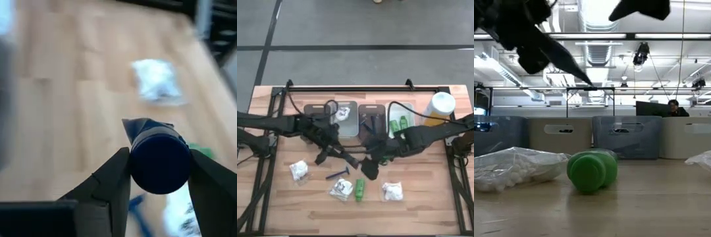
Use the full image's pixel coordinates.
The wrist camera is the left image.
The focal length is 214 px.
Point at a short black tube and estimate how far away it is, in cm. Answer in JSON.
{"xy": [158, 157], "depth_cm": 9.4}
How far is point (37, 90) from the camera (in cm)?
31.1
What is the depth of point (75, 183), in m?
0.26
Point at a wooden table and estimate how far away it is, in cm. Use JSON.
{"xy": [77, 92], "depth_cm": 33.3}
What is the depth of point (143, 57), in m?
0.43
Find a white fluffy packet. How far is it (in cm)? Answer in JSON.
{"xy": [155, 80], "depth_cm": 37.4}
